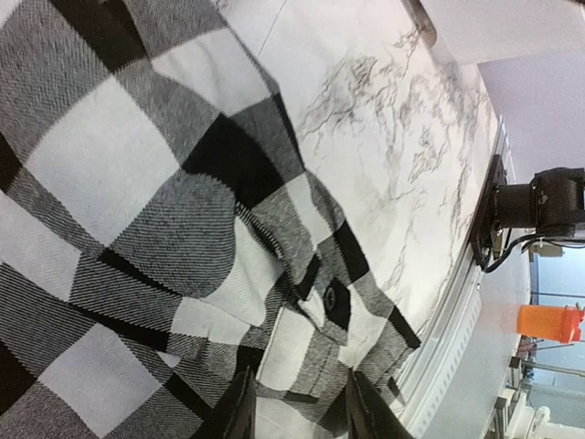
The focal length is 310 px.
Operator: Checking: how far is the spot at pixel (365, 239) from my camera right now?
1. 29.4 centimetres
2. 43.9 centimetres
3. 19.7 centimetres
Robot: 3
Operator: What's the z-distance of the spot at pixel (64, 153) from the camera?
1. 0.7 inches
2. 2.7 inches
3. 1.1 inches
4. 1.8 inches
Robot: 2
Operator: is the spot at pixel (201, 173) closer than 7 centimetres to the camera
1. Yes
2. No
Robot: 2
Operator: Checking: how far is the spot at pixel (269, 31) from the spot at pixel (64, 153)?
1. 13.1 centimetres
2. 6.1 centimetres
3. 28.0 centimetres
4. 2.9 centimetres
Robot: 1
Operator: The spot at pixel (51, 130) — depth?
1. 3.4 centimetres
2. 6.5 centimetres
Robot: 2
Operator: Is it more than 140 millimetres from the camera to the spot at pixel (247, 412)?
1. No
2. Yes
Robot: 1
